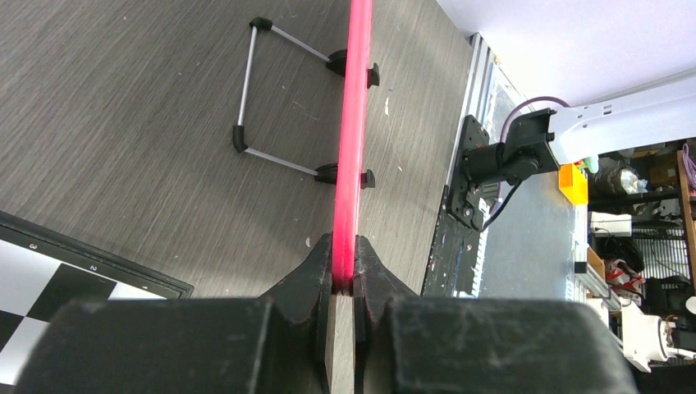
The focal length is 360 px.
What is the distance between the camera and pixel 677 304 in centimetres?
273.6

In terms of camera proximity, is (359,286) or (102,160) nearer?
(359,286)

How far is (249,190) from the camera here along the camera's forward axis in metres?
0.344

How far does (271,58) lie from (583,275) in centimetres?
84.8

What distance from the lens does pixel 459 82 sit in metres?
0.639

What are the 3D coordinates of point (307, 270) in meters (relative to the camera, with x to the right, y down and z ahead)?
(-0.012, 0.020, 0.102)

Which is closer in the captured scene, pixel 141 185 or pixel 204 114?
pixel 141 185

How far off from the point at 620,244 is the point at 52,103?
4164 millimetres

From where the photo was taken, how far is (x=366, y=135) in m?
0.462

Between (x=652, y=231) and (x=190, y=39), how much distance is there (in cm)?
384.9

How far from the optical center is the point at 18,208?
23.4cm

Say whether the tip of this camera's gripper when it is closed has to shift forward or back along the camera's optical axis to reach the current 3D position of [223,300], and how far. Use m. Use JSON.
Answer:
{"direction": "back", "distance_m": 0.115}

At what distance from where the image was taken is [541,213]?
77.2cm

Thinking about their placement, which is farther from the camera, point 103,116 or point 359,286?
point 103,116

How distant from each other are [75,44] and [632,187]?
3.494m

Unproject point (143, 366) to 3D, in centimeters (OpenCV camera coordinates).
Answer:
(-1.8, 1.4, 3.0)

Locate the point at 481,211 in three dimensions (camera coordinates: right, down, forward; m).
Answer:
(0.226, 0.020, 0.599)

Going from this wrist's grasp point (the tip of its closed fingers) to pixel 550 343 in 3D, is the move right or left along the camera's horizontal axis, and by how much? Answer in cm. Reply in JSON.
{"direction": "right", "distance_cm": 2.0}

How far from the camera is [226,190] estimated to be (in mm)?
329

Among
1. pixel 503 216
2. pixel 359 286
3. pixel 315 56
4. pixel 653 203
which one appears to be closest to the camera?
pixel 359 286

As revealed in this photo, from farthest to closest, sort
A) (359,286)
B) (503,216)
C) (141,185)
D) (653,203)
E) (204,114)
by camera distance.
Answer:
1. (653,203)
2. (503,216)
3. (204,114)
4. (141,185)
5. (359,286)

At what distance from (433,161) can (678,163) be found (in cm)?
278.7

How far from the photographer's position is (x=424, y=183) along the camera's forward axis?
0.525m

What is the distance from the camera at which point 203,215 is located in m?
0.312

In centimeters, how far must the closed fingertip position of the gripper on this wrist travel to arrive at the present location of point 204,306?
11.6

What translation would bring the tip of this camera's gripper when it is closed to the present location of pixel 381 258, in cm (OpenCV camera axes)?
(4.4, 5.6, 29.4)

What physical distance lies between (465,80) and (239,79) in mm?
455
